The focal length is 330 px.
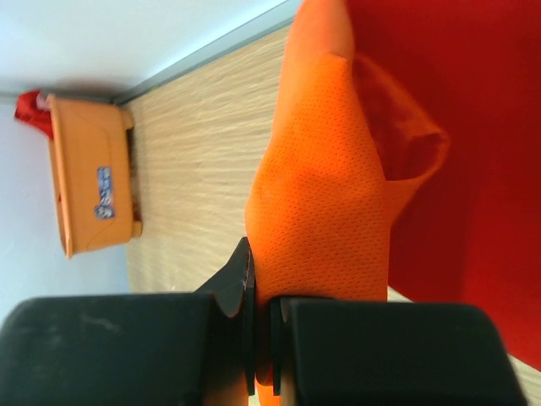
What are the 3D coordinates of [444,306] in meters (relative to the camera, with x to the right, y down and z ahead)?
(0.018, 0.011, 0.035)

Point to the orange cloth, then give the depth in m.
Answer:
(325,203), 0.092 m

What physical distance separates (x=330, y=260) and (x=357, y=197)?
0.063ft

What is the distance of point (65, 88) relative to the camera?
2.662 feet

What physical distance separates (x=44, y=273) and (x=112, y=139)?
1.530 feet

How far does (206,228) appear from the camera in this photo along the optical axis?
1.952 feet

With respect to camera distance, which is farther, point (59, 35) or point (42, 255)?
point (42, 255)

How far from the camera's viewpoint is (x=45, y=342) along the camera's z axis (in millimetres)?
32

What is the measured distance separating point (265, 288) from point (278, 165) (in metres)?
0.036

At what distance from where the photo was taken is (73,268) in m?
0.973

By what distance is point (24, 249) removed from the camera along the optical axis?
89.1cm

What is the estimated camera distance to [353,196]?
91mm

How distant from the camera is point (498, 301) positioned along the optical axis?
0.171 metres

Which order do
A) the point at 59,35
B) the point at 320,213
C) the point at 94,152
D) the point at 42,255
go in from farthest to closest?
the point at 42,255 > the point at 94,152 > the point at 59,35 > the point at 320,213

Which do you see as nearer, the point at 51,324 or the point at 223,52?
the point at 51,324

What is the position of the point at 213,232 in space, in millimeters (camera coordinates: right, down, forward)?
(-102, 51, 578)

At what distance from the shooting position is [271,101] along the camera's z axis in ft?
1.411

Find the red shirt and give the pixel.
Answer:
(482, 127)
